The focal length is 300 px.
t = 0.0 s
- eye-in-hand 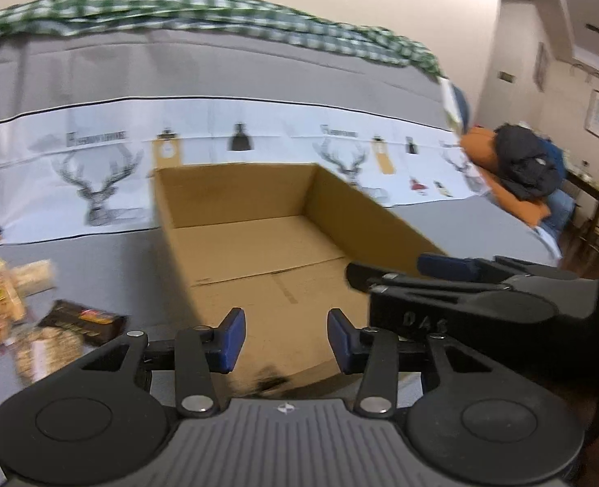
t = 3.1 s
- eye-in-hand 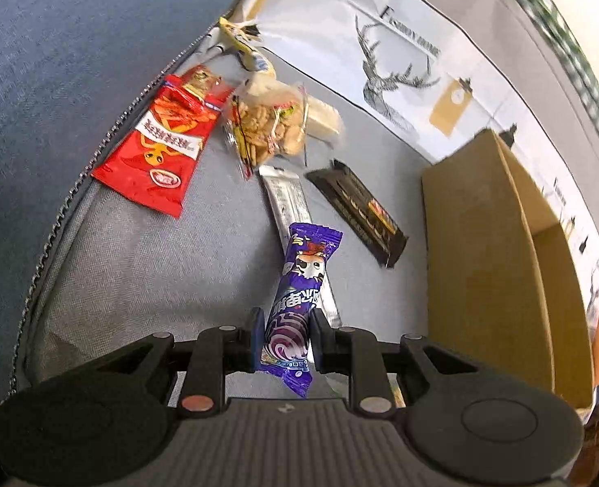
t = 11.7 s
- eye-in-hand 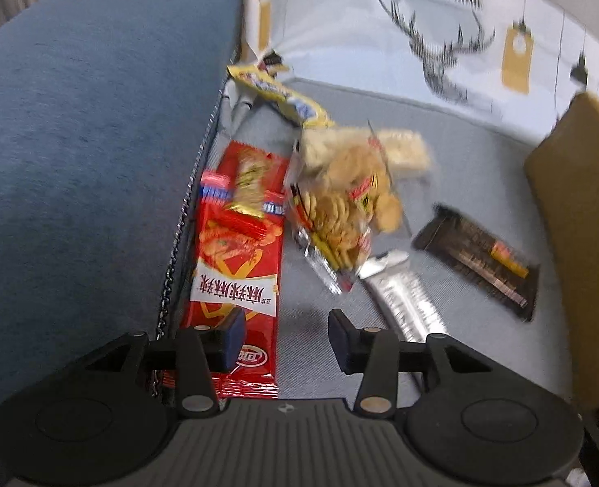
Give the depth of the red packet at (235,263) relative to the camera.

17.3 cm.

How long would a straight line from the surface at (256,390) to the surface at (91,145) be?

13.6 cm.

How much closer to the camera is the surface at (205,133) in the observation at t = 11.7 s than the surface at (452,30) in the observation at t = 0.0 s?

96.6 cm.

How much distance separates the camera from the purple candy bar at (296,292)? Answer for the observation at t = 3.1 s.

14.8 cm.

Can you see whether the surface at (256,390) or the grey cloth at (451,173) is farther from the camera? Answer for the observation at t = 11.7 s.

The grey cloth at (451,173).

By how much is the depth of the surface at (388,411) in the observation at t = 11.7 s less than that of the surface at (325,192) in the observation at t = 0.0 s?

45.2 cm.

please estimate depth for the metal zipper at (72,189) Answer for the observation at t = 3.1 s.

13.0 cm.

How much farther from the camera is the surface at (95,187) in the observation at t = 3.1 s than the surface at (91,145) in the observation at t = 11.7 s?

7.8 cm.

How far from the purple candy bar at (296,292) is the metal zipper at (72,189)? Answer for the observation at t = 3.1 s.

13.4 cm.

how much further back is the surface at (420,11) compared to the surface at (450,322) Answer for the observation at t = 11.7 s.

13.0 cm.

